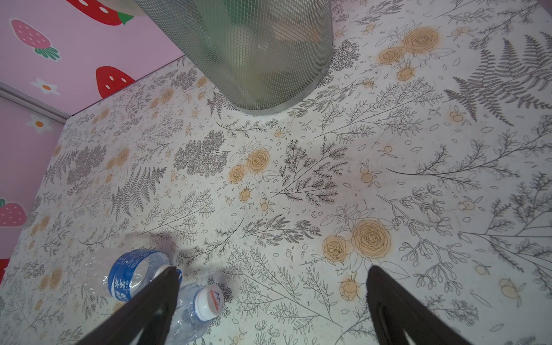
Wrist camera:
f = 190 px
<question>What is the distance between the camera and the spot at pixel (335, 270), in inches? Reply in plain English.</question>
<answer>8.6 inches from the camera.</answer>
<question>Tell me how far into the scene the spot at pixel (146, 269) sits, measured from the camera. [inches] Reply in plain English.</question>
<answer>10.2 inches.</answer>
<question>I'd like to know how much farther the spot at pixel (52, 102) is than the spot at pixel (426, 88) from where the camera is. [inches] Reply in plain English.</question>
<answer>16.1 inches behind.</answer>
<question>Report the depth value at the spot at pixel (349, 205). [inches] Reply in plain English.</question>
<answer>Maybe 9.3 inches.</answer>
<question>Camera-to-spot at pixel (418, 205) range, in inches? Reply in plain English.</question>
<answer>Close to 8.2 inches.</answer>
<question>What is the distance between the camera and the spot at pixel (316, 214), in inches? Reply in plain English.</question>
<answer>Estimated at 9.7 inches.</answer>
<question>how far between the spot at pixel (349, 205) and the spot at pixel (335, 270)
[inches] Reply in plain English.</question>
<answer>2.8 inches or so.</answer>
